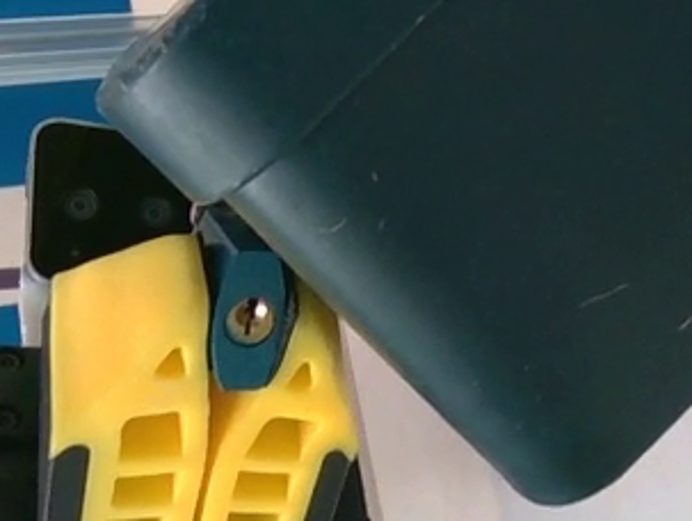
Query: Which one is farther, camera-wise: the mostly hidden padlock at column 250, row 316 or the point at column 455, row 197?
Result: The mostly hidden padlock at column 250, row 316.
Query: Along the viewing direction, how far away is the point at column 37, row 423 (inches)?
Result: 8.0 in.
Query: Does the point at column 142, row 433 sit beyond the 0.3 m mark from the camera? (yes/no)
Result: No.
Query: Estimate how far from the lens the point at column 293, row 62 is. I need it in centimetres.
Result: 8.3 cm.
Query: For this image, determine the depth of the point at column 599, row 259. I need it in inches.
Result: 3.5 in.
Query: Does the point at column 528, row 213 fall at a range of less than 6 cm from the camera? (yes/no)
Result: No.
